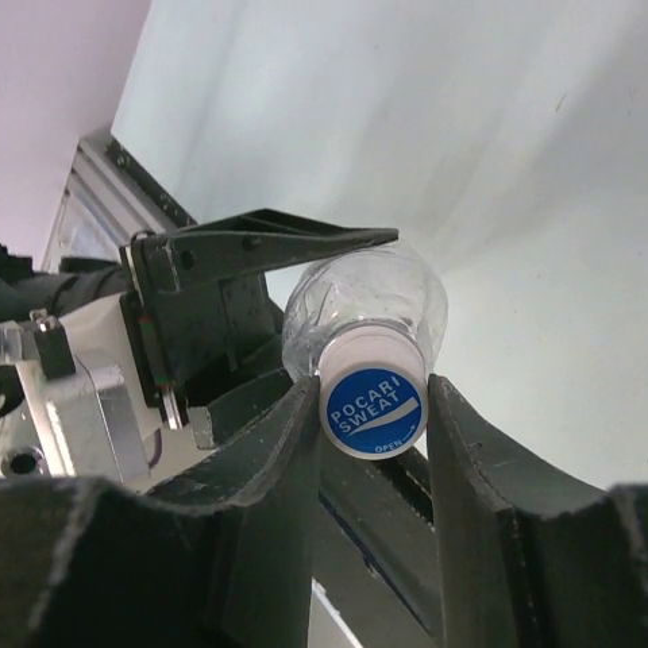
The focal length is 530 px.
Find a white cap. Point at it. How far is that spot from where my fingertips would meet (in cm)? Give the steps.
Where the fingertips would meet: pixel (375, 386), depth ≈ 14.9 cm
White cap: pixel (371, 365), depth ≈ 13.4 cm
Ahead = object depth − fingertip depth = 13.4 − 14.9 = -1.5 cm
Right of the fingertips ≈ -0.1 cm
Down from the fingertips ≈ -0.7 cm
Total distance = √(ahead² + right² + down²) = √((-1.5)² + (-0.1)² + (-0.7)²) = 1.7 cm
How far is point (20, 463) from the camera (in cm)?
69.8
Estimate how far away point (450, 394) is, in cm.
12.3
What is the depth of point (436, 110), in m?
0.361
